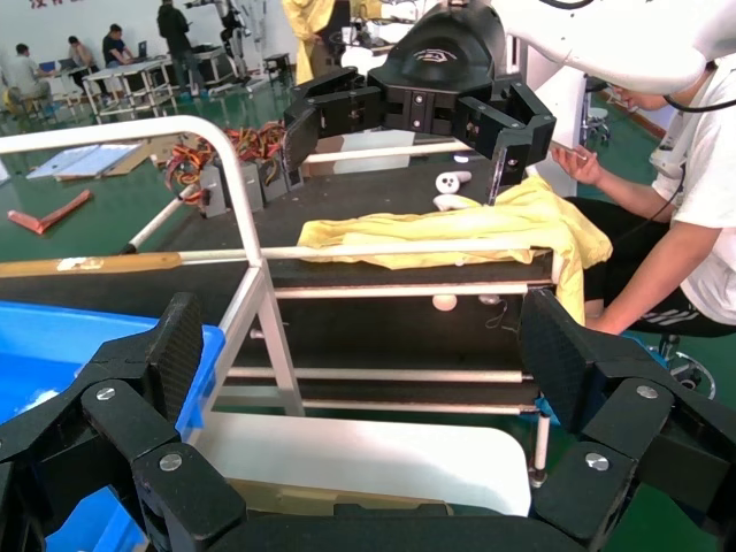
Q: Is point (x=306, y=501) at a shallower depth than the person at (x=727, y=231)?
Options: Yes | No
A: Yes
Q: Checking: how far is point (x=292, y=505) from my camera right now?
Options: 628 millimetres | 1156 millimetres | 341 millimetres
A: 628 millimetres
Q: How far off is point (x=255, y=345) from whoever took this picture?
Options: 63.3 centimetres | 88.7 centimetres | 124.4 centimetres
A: 124.4 centimetres
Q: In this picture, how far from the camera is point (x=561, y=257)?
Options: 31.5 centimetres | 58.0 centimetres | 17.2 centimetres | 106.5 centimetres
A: 106.5 centimetres
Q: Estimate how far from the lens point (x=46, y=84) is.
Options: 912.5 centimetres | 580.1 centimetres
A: 580.1 centimetres
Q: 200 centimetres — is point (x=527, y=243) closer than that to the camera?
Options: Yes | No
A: Yes
